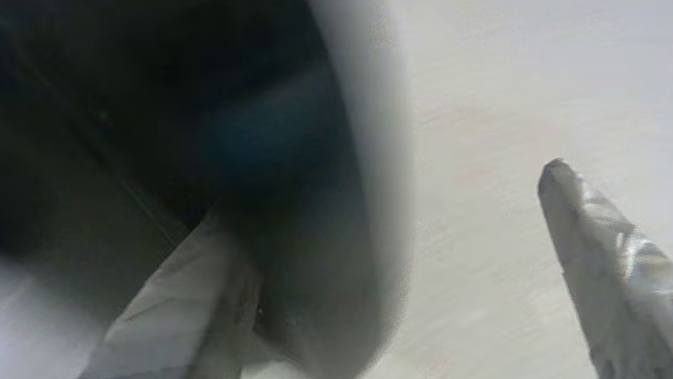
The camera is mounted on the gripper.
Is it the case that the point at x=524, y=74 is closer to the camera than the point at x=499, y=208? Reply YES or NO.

NO

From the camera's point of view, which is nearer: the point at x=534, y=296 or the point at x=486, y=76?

point at x=534, y=296

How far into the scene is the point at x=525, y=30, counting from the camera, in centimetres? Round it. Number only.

32

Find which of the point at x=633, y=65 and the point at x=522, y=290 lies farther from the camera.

point at x=633, y=65

